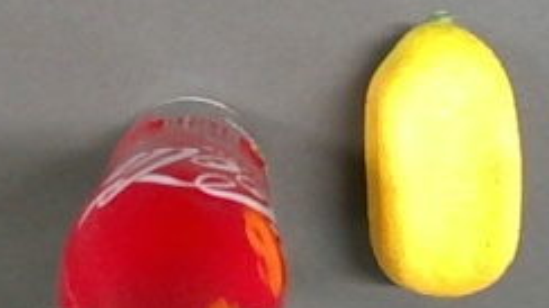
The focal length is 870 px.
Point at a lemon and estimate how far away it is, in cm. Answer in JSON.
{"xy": [442, 122], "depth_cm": 25.8}
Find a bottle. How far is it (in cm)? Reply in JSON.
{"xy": [172, 252], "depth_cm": 16.8}
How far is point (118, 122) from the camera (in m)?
0.30
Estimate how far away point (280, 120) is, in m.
0.30
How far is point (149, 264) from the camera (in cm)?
16.5
